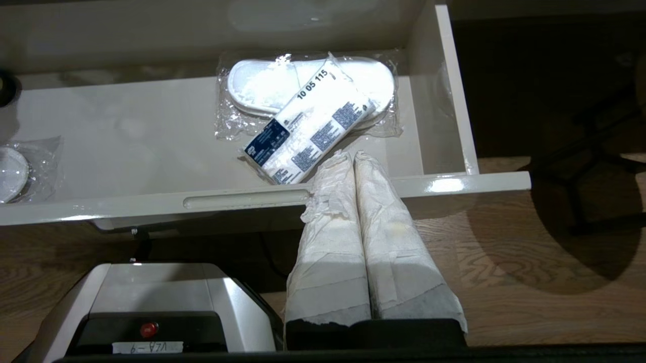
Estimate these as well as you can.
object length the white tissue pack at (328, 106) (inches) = 8
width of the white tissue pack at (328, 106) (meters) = 0.09
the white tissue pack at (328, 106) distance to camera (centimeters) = 48
